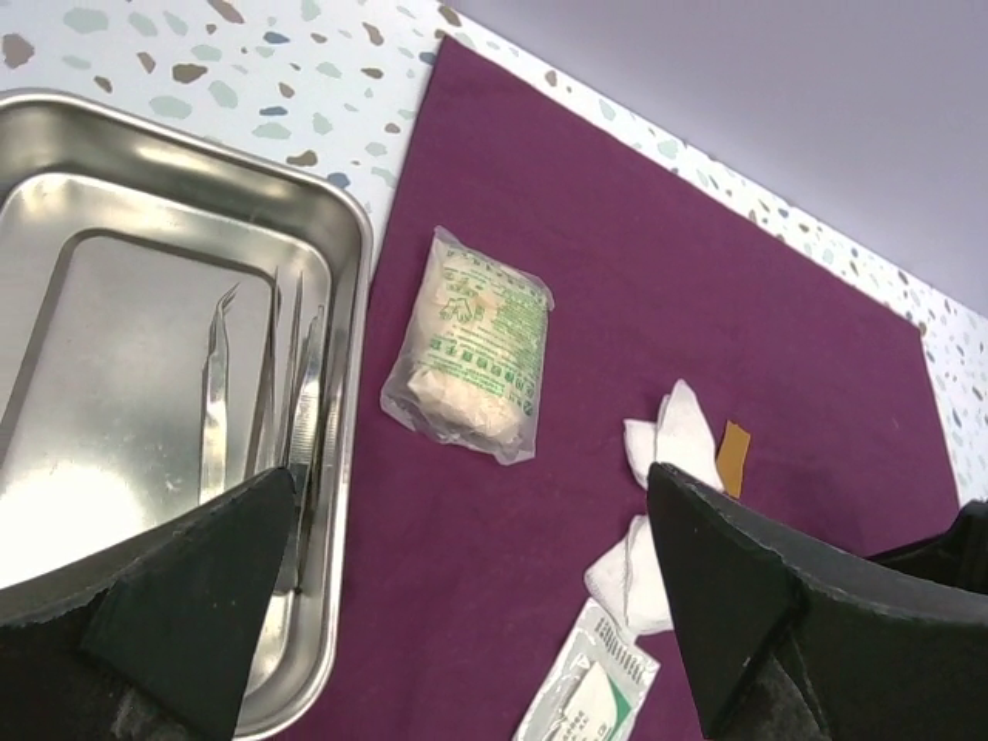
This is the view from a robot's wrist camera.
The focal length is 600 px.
**How far forward is the steel tray located at x=135, y=219, measured from the fingertips along where the gripper points, in cm? Number only.**
16.5

**The purple cloth located at x=471, y=551: how far in front of the fingers, along the direction the hand points, in cm? Number only.**
5.7

**is the steel tray located at x=135, y=219 left of the jaws
True or false?**
true

**The green packet located at x=592, y=693 sits on which side of the fingers, left or right?**
right

